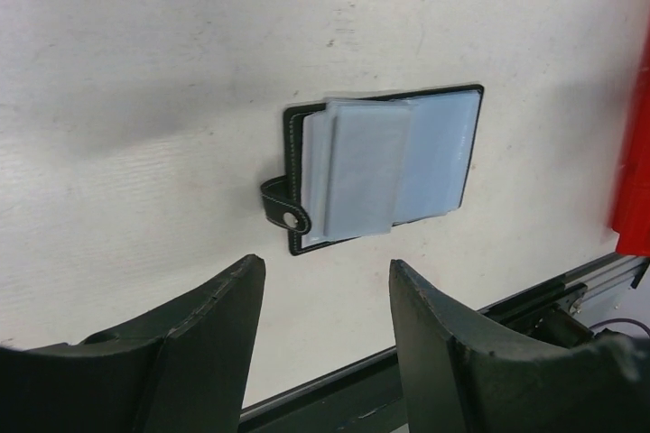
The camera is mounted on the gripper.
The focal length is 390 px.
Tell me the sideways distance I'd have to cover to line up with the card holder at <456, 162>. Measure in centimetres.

right: 9.5 centimetres

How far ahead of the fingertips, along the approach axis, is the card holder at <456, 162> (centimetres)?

14.6 centimetres

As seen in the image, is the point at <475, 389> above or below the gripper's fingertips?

below

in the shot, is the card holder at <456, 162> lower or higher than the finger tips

higher

